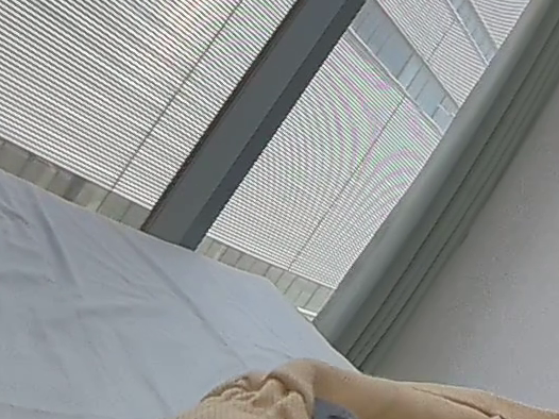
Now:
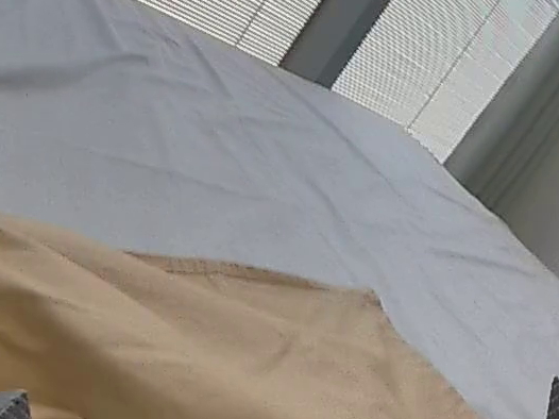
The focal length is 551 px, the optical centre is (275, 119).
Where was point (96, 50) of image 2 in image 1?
out of view
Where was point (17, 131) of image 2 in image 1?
out of view
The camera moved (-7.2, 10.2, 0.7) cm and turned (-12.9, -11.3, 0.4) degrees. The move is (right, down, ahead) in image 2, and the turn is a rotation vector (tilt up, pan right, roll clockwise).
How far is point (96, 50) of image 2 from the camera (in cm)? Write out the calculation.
Same point in image 1: out of view, so can't triangulate
Depth ≈ 70.2 cm
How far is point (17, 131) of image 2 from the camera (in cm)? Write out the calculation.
Same point in image 1: out of view, so can't triangulate
Depth ≈ 43.0 cm
